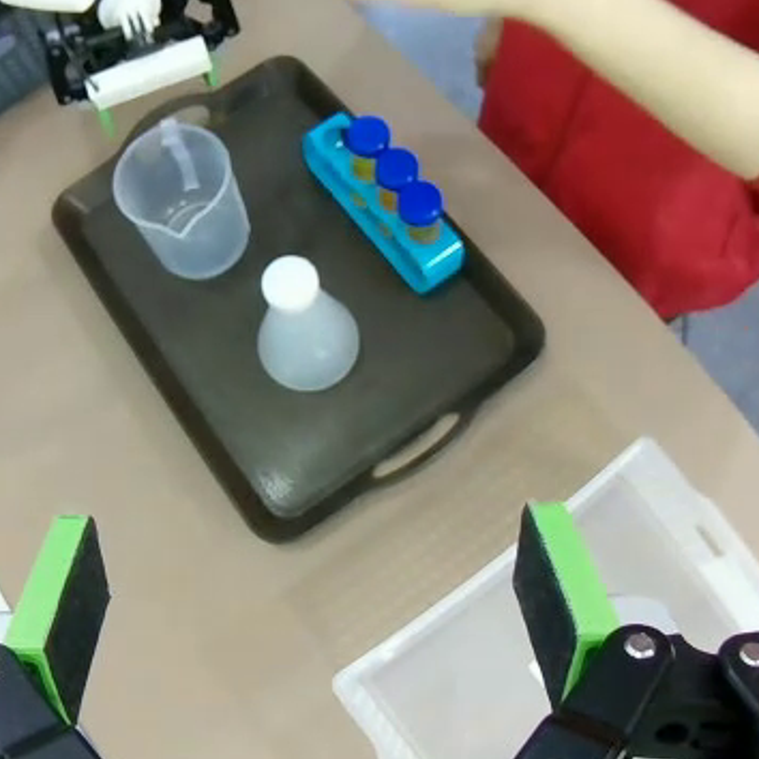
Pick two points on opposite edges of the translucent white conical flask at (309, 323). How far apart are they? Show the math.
Real size ≈ 7.1 cm
Endpoints: (262, 323), (354, 323)
Size in the image = 354 − 262 = 92 px
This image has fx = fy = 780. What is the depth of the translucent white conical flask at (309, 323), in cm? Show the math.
Depth = focal length × real size ÷ size in the image = 780 × 7.1 ÷ 92 = 60.2 cm
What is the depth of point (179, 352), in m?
0.668
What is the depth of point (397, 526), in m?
0.597
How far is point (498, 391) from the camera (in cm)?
60.1
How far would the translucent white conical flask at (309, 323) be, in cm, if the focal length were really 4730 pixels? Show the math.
Depth = focal length × real size ÷ size in the image = 4730 × 7.1 ÷ 92 = 365.0 cm
